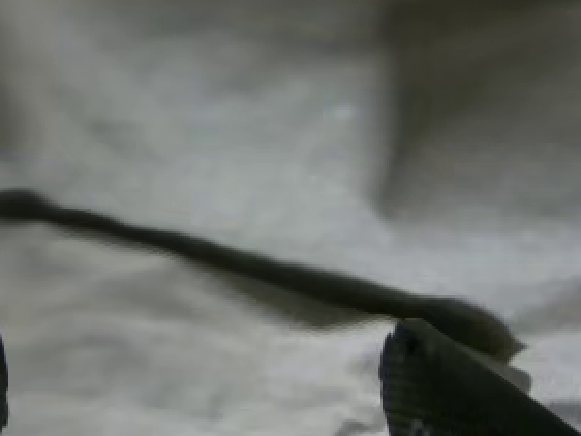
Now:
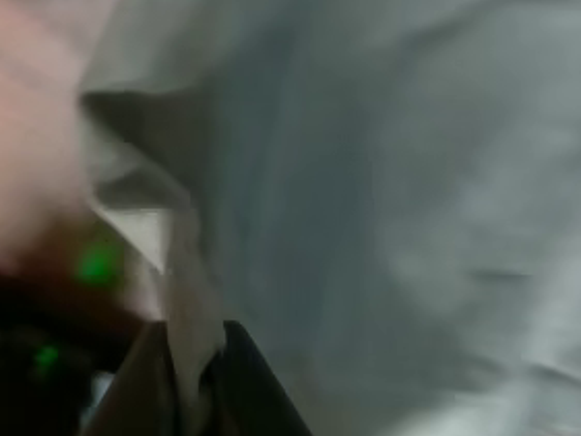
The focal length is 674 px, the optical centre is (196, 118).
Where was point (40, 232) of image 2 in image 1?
out of view
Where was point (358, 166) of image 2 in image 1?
out of view
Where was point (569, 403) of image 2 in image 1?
out of view
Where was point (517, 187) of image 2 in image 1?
out of view
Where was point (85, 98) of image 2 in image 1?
out of view
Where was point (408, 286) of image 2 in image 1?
out of view
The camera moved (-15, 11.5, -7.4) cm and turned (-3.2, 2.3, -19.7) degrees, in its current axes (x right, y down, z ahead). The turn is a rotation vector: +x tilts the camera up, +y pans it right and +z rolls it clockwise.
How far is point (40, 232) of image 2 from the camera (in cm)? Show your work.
In image 1: out of view, so can't triangulate
Depth ≈ 32.6 cm
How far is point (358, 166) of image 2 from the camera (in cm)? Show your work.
In image 1: out of view, so can't triangulate
Depth ≈ 26.1 cm
